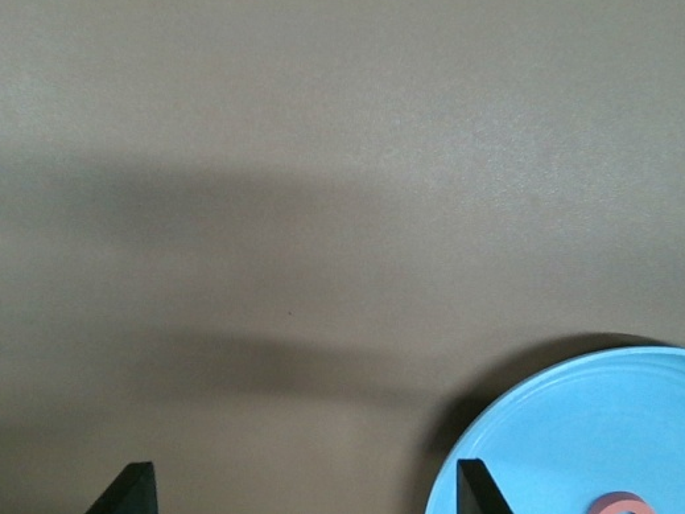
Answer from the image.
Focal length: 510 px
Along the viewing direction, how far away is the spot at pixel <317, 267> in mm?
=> 242 mm
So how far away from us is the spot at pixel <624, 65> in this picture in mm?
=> 229 mm
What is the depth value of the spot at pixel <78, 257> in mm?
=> 241 mm
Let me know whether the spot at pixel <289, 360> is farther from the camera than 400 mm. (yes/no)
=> no
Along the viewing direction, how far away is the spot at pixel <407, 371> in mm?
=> 249 mm
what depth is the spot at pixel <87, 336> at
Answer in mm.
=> 246 mm
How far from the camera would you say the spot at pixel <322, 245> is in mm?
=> 240 mm
